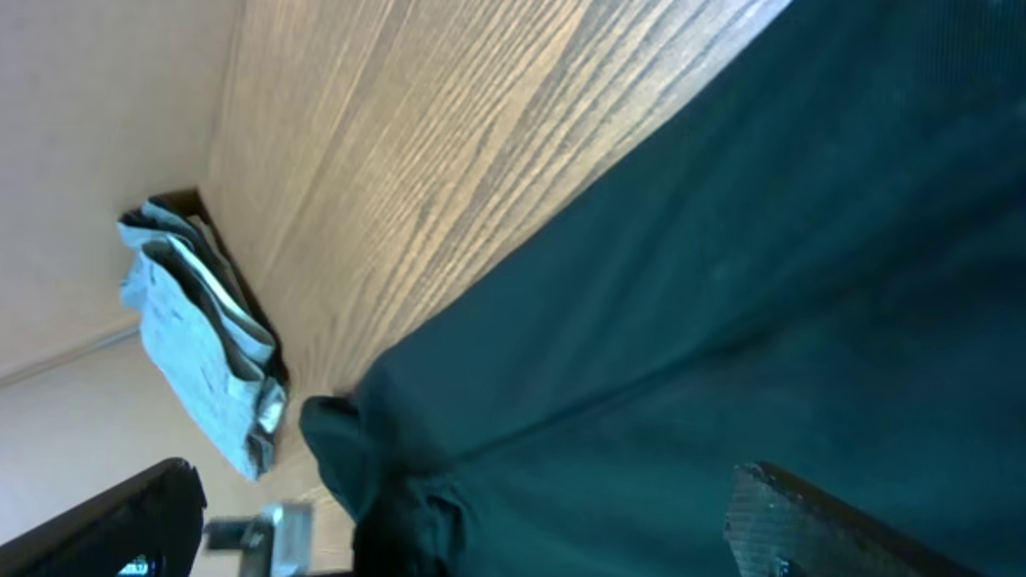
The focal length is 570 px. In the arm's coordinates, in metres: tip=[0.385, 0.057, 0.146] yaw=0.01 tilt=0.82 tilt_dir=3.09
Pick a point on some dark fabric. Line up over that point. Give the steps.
Dark fabric: at (757, 310)
Going straight down, the gripper lands at: (792, 273)
Gap right in the image ≈ -0.009 m
Gap up in the image ≈ -0.017 m
Image right, in the arm's axes = (cos(yaw), sin(yaw)) = (cos(0.01), sin(0.01)) = (1.000, 0.010)
Image up, in the arm's axes = (-sin(yaw), cos(yaw)) = (-0.010, 1.000)
Move = gap right × image right + gap up × image up = -0.009 × (1.000, 0.010) + (-0.017) × (-0.010, 1.000) = (-0.009, -0.017) m
Target = tip + move = (0.385, 0.057) + (-0.009, -0.017) = (0.376, 0.040) m
Distance to move = √((-0.009)² + (-0.017)²) = 0.019 m
Lined up already (within 0.02 m)? 0.019 < 0.02, so yes
